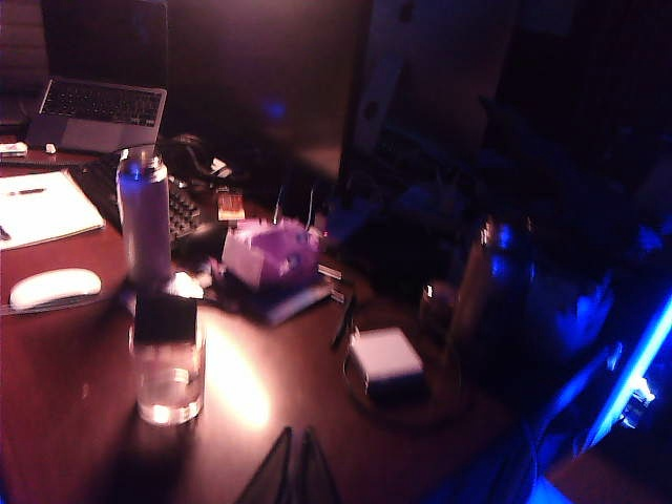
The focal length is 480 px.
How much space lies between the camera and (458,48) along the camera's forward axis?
1.254 meters

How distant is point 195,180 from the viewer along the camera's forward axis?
105.0 centimetres

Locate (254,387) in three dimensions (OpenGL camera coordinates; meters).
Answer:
(-0.106, -0.168, -0.583)

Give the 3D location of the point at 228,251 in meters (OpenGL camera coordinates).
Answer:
(-0.180, -0.002, -0.755)

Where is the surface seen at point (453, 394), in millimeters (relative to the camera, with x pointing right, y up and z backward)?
(143, -185, -615)

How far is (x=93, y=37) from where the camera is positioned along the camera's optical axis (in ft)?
4.036

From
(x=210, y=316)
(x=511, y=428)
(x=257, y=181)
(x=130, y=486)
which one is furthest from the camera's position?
(x=257, y=181)

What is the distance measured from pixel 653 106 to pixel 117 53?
2.241 meters

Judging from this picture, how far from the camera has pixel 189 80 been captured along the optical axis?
1.197 meters

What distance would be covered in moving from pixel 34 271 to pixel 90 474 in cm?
41.1

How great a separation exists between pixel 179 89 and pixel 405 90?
631 millimetres

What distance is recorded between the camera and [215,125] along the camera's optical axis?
1.148 m

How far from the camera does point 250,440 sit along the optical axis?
1.685ft

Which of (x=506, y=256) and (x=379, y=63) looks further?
(x=379, y=63)

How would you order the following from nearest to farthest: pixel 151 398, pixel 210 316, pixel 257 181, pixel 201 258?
pixel 151 398, pixel 210 316, pixel 201 258, pixel 257 181

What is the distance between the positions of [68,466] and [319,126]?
62.2 cm

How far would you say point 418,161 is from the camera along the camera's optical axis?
135.5cm

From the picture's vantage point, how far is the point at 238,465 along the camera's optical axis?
0.484 m

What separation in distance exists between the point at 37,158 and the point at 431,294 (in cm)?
99.5

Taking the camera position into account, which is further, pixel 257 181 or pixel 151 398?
pixel 257 181

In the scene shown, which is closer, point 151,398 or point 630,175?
point 151,398

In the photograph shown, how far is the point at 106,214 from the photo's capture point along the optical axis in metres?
0.914

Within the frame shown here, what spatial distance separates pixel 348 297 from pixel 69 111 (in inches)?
36.96
